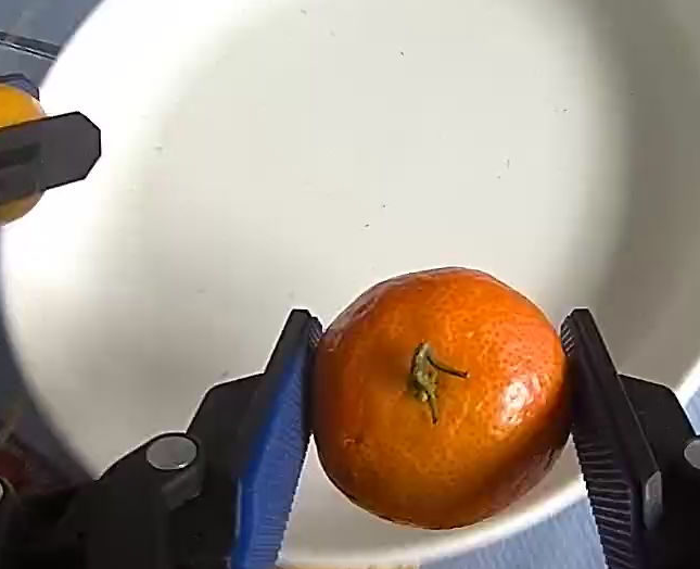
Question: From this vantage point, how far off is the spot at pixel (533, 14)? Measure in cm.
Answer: 22.2 centimetres

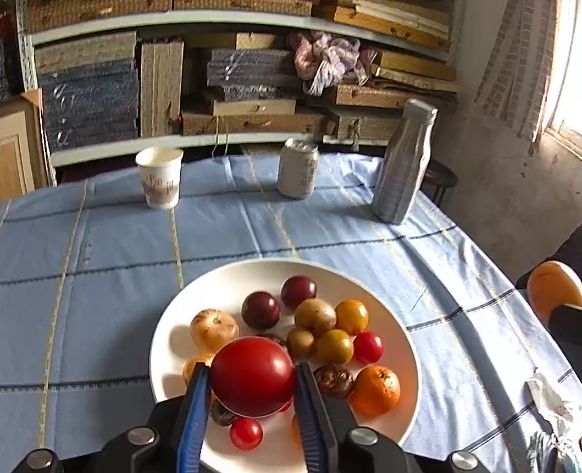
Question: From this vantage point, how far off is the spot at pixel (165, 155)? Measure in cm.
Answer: 49.9 centimetres

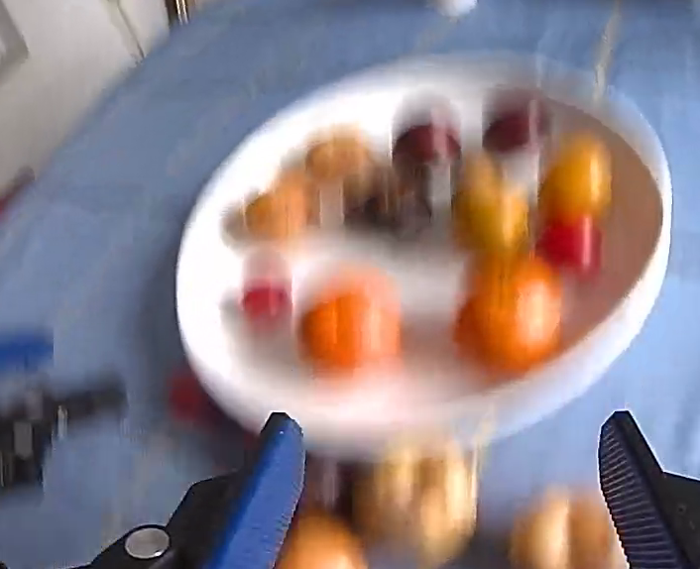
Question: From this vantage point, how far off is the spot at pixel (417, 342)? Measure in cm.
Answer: 28.1 centimetres

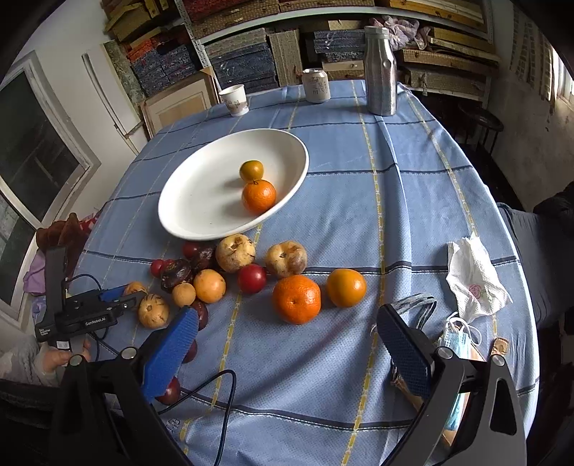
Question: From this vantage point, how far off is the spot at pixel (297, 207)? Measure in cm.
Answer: 30.0 centimetres

